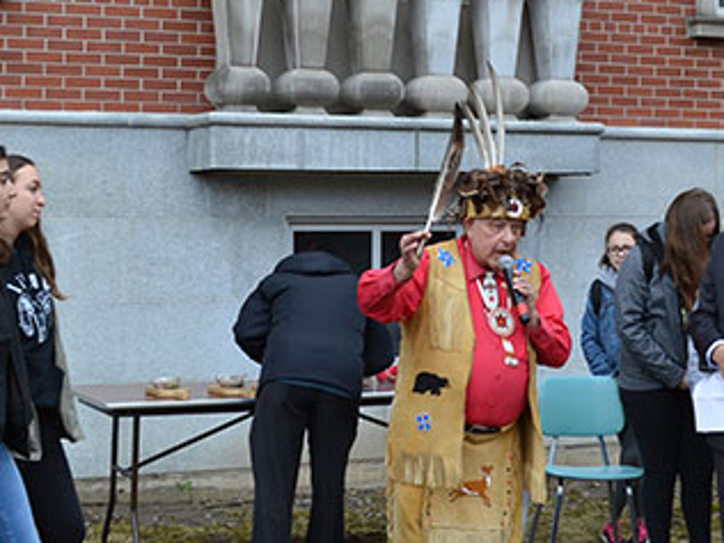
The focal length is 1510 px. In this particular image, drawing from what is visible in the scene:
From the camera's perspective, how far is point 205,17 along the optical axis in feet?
31.9

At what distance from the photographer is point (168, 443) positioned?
9.71 m

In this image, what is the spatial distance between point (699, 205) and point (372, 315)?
2209 millimetres

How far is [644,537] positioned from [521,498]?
2257 millimetres

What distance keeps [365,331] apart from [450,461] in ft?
5.78

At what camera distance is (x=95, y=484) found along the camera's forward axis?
30.9 feet

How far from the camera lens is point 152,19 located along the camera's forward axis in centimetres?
961

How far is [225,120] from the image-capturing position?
937cm

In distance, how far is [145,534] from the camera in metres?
8.35

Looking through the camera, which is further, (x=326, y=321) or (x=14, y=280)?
(x=326, y=321)

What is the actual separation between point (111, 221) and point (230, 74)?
1.19 metres

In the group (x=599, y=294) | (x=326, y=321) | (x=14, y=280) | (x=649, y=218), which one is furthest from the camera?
(x=649, y=218)

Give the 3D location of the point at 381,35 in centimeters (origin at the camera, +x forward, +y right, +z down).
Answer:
(974, 13, -154)

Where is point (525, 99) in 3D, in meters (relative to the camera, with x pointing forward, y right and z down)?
(10.16, 1.11, -1.17)

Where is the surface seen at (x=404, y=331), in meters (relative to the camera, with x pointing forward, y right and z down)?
(5.87, 0.17, 0.23)

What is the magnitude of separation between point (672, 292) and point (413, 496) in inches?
83.9

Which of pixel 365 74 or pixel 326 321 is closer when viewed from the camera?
pixel 326 321

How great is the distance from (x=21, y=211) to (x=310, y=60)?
4567mm

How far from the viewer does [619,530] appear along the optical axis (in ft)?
27.5

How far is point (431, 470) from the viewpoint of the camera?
5.69 m

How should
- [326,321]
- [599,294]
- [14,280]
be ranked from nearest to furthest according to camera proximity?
[14,280]
[326,321]
[599,294]

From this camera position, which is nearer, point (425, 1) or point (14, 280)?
point (14, 280)

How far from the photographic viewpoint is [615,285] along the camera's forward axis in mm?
8064
